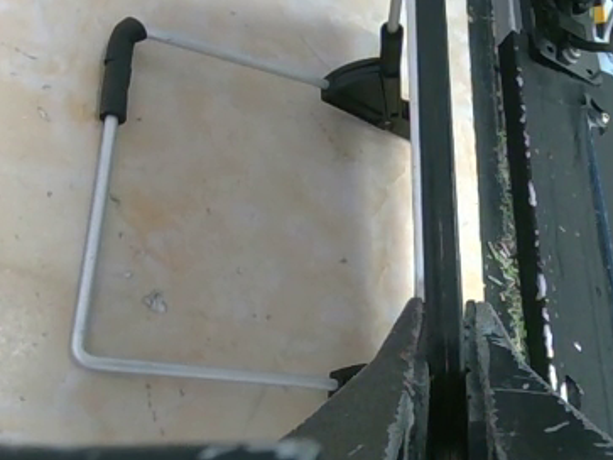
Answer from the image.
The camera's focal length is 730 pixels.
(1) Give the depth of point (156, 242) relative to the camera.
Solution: 30.1 cm
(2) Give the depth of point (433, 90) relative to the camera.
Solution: 12.8 cm
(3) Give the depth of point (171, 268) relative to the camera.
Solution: 29.9 cm
